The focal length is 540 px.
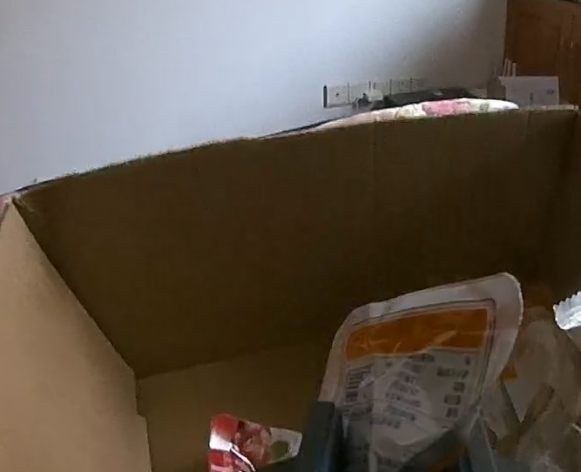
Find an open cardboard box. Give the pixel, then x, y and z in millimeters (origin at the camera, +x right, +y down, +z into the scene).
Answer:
[241,246], at (-24, 5, 263)

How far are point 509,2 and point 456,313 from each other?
2.144 m

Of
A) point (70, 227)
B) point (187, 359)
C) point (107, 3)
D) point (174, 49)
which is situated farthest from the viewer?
point (174, 49)

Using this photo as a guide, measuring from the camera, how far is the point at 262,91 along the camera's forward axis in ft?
6.138

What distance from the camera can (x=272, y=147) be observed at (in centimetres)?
24.2

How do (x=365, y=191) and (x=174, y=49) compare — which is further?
(x=174, y=49)

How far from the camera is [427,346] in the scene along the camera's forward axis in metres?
0.104

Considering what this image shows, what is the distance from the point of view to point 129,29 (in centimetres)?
163.1

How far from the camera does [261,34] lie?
1759 mm

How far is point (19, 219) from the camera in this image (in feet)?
0.725

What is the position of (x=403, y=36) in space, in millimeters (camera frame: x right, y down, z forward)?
(395, -753, 1873)

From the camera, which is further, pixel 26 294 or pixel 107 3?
pixel 107 3

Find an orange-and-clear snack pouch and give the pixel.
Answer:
(425, 367)

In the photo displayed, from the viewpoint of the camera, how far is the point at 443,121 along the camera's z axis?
25.4 cm

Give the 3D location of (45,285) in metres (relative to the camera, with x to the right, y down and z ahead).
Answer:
(-0.112, 0.020, 0.225)

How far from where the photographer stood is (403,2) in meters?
1.796

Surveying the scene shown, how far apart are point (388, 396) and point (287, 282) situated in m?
0.181

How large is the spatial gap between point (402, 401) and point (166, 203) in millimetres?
171

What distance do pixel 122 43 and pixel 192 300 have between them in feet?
5.322
